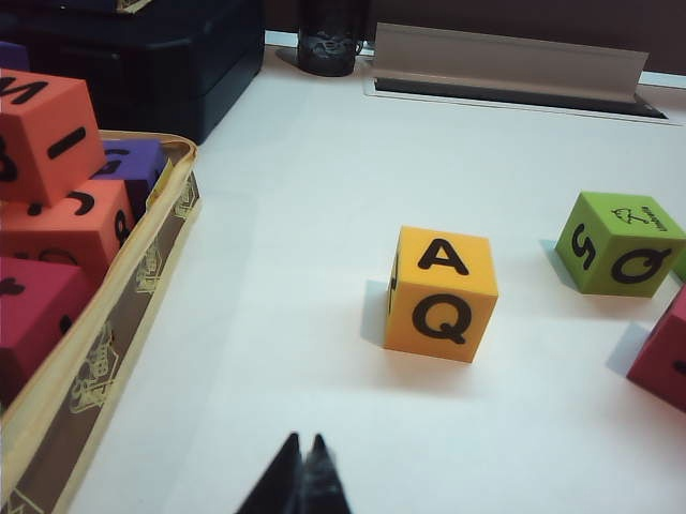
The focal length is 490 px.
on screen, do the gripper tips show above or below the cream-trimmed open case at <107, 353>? below
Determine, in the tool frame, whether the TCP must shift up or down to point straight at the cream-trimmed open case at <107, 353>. down
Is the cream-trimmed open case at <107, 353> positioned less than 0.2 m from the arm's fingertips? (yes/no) yes
